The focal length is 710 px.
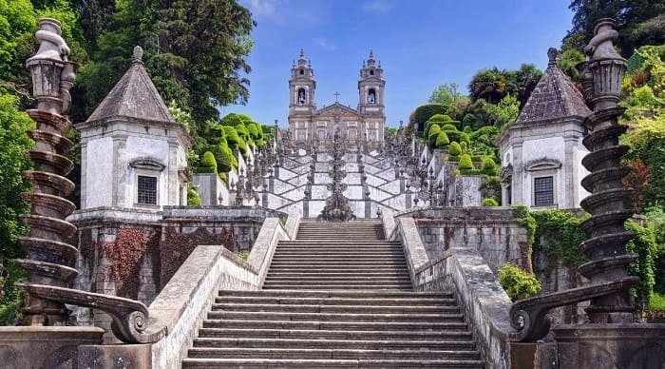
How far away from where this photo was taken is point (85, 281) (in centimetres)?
2394

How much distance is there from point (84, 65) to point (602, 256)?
31.8 meters

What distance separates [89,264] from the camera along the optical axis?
24.1 m

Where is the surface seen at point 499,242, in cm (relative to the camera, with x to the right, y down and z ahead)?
(568, 196, 2428)

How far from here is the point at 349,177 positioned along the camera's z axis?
54625 millimetres

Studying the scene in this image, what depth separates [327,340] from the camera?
11.1 m

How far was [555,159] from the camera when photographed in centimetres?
2578

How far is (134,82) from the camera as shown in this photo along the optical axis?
27125 mm

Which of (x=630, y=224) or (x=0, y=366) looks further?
(x=630, y=224)

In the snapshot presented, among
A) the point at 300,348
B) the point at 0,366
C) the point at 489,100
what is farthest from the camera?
the point at 489,100

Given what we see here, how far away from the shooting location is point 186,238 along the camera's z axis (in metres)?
24.5

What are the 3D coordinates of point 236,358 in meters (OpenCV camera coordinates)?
(-1.44, 2.59, 10.65)

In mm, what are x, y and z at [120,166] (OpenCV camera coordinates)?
(-7501, -621, 25172)

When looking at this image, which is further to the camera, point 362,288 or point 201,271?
point 362,288

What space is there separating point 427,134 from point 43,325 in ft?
181

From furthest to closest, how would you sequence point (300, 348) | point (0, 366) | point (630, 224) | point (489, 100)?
point (489, 100)
point (630, 224)
point (300, 348)
point (0, 366)

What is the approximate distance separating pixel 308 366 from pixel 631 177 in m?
20.9

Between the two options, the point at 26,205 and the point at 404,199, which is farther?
the point at 404,199

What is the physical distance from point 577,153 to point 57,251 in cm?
2081

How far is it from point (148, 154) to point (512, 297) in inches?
548

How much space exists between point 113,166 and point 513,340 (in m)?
19.5

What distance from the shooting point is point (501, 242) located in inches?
956

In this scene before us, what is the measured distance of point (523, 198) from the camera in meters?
26.3
